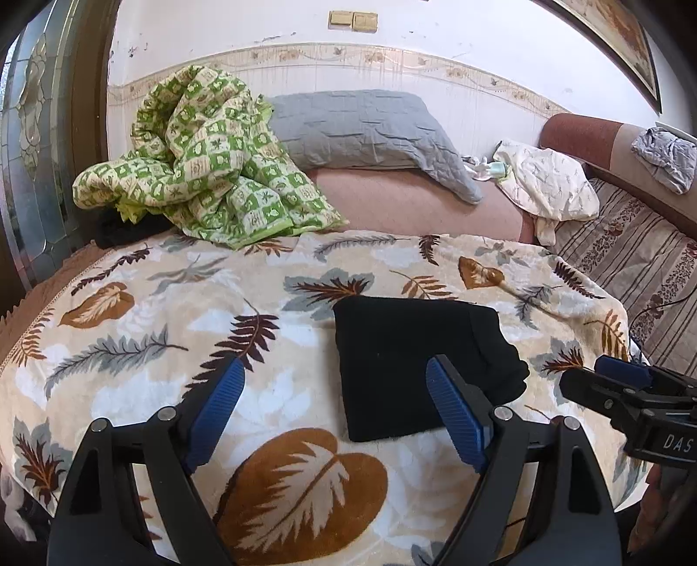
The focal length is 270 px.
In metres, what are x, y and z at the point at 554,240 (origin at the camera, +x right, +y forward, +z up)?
(0.665, 0.601, 0.133)

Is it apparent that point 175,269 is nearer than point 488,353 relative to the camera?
No

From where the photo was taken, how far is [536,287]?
17.21 inches

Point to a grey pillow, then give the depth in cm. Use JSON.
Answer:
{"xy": [362, 131], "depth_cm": 55.6}

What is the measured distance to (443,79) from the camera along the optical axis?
2.270 feet

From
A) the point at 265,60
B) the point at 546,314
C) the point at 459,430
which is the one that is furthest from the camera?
the point at 265,60

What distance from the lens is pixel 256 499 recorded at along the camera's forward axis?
0.15 meters

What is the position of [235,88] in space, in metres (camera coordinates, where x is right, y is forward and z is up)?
(-0.218, 0.444, 0.429)

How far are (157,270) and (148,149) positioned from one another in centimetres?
34.0

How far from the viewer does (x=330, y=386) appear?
0.26 meters

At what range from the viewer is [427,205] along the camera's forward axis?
65.2cm

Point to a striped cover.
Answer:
[632,261]

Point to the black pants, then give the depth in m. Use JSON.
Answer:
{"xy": [418, 366], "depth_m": 0.232}

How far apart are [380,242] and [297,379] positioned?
0.41m

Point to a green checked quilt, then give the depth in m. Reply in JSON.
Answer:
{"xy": [205, 174], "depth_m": 0.436}

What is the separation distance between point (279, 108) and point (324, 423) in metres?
0.79

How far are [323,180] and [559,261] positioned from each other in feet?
2.18

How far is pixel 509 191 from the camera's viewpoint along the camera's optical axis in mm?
640

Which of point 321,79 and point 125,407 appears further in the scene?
point 321,79

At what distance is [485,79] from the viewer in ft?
2.17

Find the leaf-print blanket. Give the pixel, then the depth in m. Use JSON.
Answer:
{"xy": [153, 314], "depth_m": 0.306}

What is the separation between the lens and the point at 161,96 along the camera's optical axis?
0.40 metres

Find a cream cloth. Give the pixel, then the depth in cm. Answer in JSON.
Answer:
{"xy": [545, 183], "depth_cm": 57.8}
